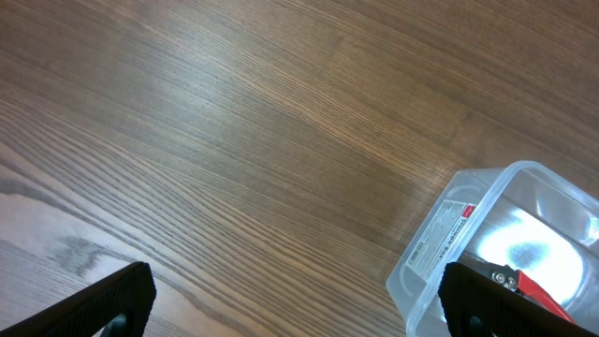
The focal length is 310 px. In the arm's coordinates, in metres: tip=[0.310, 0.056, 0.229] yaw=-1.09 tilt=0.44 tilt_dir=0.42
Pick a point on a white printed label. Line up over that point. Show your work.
White printed label: pixel (454, 212)
Spot straight below the gripper: (293, 195)
Offset right in the picture ≈ 0.153 m
Offset up in the picture ≈ -0.010 m
Picture right, in the arm's axes = (cos(yaw), sin(yaw)) = (cos(-1.09), sin(-1.09)) = (0.462, -0.887)
Picture up, in the arm's axes = (-sin(yaw), cos(yaw)) = (0.887, 0.462)
Move = offset right × picture right + offset up × picture up = 0.153 × (0.462, -0.887) + (-0.010) × (0.887, 0.462) = (0.062, -0.140) m
Target = tip + move = (0.310, 0.056) + (0.062, -0.140) = (0.372, -0.084) m
Distance to move = √(0.062² + (-0.140)²) = 0.153 m
Already lined up (within 0.02 m)? 0.153 ≥ 0.02, so no
